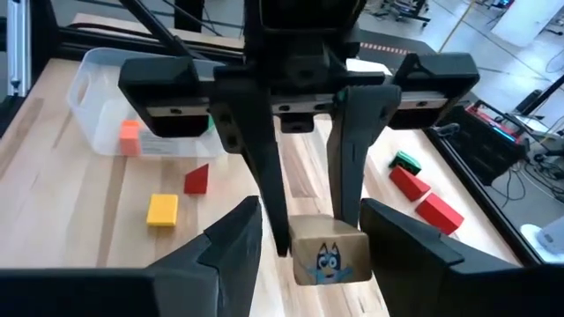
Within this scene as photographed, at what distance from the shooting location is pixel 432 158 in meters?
0.589

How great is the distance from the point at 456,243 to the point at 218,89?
0.374 feet

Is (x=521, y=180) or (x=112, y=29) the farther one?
(x=521, y=180)

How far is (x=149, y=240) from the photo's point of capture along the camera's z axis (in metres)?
0.317

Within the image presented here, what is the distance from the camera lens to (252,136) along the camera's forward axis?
0.139 metres

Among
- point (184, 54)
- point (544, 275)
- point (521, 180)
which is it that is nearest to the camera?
point (544, 275)

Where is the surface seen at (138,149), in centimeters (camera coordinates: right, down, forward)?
(-19.5, -1.3, 37.7)

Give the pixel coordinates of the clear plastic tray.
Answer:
(97, 97)

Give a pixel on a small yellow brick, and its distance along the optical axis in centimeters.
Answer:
(162, 210), 32.5 centimeters

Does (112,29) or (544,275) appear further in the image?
(112,29)

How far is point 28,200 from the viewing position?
1.019 feet

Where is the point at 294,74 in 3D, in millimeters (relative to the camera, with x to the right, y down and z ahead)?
(4, -45, 152)

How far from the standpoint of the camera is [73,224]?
0.307 meters

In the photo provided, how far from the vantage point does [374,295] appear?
346 mm

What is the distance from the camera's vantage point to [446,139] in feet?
2.075

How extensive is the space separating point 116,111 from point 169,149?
0.123m

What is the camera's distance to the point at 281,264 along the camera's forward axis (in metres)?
0.341

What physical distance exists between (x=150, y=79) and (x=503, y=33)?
18.428 feet

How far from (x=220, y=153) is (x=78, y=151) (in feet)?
0.600

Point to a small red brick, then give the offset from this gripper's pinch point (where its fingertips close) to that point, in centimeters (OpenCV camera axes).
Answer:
(196, 179), offset (-12.7, 0.7, 26.2)
